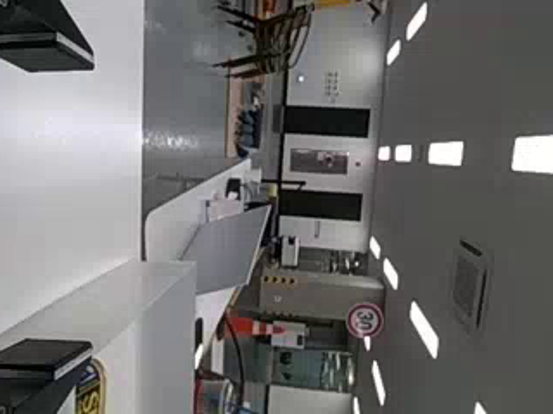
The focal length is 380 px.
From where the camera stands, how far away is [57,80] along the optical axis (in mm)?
335

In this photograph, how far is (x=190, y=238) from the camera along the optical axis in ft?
3.60

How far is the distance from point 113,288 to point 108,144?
163 millimetres

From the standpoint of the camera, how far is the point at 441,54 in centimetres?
533.3

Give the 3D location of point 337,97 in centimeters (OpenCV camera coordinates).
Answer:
(146.4, -262.8, 894.1)

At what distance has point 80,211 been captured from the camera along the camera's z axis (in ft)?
1.25

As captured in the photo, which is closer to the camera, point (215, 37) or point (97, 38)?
point (97, 38)

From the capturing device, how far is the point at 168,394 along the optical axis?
0.53 meters

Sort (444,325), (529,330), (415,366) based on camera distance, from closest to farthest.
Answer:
(529,330) < (444,325) < (415,366)

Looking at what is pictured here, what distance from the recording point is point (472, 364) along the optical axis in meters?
3.65

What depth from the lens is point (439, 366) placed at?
14.599ft

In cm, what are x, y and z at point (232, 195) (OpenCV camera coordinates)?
(-15.1, -3.8, 127.9)

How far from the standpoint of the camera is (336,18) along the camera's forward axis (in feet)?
28.61

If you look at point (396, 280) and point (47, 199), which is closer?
point (47, 199)

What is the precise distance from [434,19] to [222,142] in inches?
159.07

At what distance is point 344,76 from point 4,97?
928.0 cm

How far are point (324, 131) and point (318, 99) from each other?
0.79 meters

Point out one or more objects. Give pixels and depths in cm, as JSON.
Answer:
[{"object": "can", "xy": [90, 390], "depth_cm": 40.3}]
